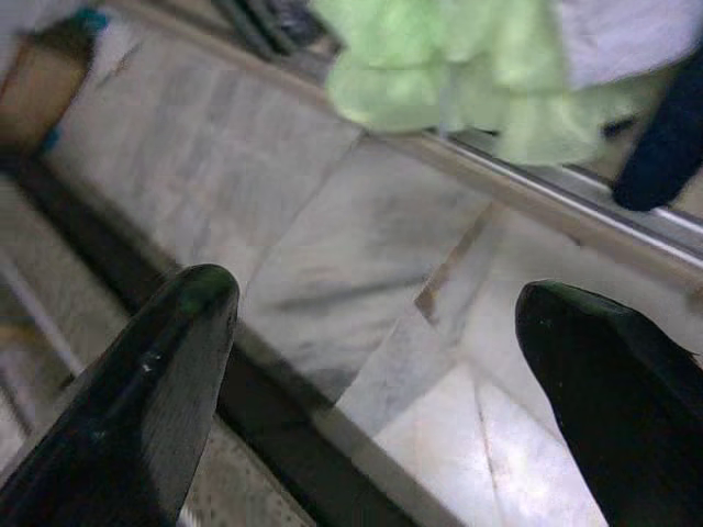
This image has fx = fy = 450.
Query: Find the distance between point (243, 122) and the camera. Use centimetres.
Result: 93.1
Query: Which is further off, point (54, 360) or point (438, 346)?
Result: point (438, 346)
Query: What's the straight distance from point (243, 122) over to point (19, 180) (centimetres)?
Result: 41.9
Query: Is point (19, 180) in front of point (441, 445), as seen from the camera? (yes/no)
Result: no
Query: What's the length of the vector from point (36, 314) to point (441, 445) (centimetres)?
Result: 54.7
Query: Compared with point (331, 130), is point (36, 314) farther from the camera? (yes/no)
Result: no
